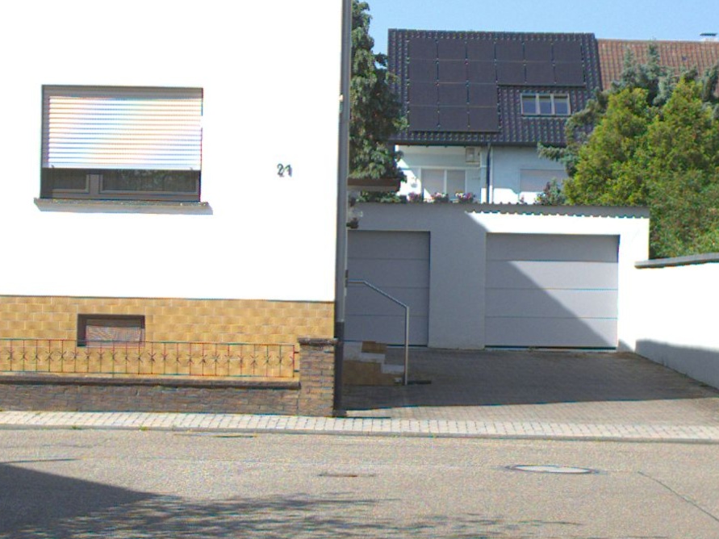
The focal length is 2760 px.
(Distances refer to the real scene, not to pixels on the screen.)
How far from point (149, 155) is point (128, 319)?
6.27 ft

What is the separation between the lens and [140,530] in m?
17.1

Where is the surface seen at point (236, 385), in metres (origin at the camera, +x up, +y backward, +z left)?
(-1.25, -29.92, 1.34)

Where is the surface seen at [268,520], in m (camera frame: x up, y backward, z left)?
(-1.61, -17.85, 0.59)

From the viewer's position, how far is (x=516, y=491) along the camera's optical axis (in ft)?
66.6

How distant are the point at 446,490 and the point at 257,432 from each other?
21.1 ft

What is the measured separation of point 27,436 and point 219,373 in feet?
21.6

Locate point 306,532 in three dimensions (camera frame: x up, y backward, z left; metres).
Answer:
(-1.61, -16.99, 0.33)

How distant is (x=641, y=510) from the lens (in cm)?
1904

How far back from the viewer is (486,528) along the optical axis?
57.1 ft

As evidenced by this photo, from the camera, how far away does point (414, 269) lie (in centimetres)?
5121

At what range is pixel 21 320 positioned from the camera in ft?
105

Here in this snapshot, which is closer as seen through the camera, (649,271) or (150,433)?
(150,433)

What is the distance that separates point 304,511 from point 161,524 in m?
1.31

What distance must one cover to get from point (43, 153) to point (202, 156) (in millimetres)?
1843

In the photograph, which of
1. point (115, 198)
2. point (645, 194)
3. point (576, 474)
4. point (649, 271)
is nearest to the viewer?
point (576, 474)

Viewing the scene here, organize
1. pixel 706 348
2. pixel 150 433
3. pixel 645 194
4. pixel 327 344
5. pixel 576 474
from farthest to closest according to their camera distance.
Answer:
pixel 645 194, pixel 706 348, pixel 327 344, pixel 150 433, pixel 576 474

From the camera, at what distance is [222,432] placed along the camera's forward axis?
26.3 metres

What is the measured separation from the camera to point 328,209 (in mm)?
31886

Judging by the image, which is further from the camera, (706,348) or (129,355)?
(706,348)

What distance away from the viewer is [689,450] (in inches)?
998

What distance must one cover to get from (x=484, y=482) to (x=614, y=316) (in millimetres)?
30169

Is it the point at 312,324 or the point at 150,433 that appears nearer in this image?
the point at 150,433
